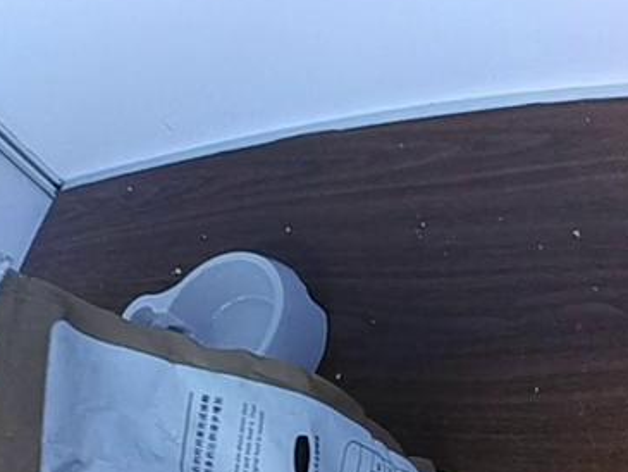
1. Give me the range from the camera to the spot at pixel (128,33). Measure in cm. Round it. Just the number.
64
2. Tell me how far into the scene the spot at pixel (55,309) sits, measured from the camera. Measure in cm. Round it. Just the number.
20
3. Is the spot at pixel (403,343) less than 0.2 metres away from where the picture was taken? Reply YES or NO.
NO
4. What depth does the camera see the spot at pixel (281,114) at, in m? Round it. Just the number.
0.69
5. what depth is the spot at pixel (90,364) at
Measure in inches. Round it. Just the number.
8
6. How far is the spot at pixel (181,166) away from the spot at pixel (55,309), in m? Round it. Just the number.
0.57
